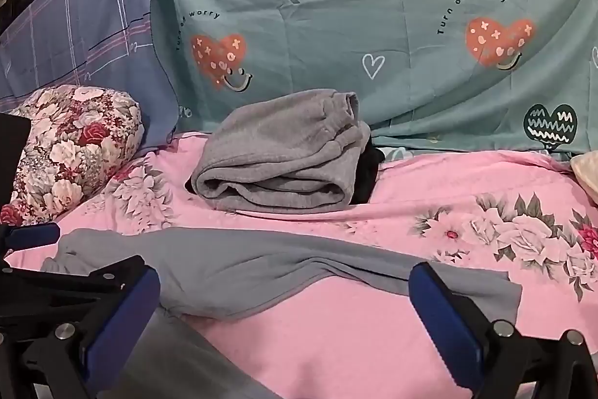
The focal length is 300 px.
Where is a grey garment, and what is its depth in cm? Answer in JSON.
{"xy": [285, 154], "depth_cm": 40.5}
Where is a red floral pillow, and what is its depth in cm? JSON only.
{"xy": [85, 132], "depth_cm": 53.3}
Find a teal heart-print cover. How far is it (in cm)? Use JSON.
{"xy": [477, 9], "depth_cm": 40.5}
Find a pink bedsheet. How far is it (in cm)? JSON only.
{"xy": [350, 343], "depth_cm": 22.9}
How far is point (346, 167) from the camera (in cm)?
37.4
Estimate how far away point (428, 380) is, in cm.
18.1
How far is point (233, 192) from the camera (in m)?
0.429
